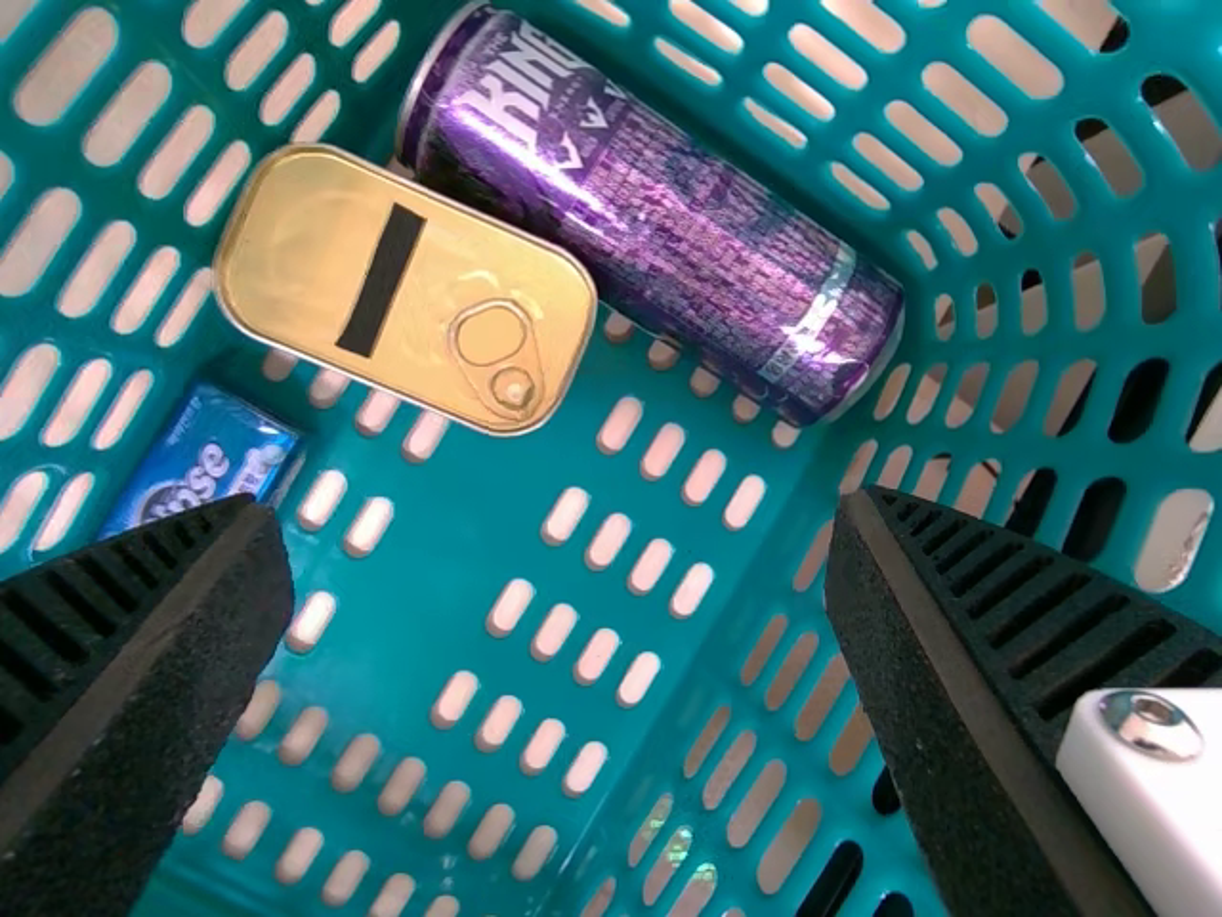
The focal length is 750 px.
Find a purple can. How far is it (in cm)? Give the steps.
Location: (516, 128)
Opposite edges: (421, 67), (881, 368)
Size in pixels = sqrt((881 - 421)^2 + (368 - 67)^2) = 550 px
True size: about 15.3 cm
Distance = focal length * true size / size in pixels = 750 * 15.3 / 550 = 20.9 cm
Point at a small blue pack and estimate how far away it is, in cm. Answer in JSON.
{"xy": [218, 449], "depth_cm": 22.5}
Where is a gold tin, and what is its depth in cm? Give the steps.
Location: (358, 272)
Opposite edges: (231, 216), (577, 364)
Size in pixels = sqrt((577 - 231)^2 + (364 - 216)^2) = 376 px
True size: about 10.1 cm
Distance = focal length * true size / size in pixels = 750 * 10.1 / 376 = 20.1 cm
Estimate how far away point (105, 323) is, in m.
0.18
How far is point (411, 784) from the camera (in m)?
0.26
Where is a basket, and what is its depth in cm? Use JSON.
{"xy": [558, 688], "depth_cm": 26.4}
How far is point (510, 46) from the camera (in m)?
0.20
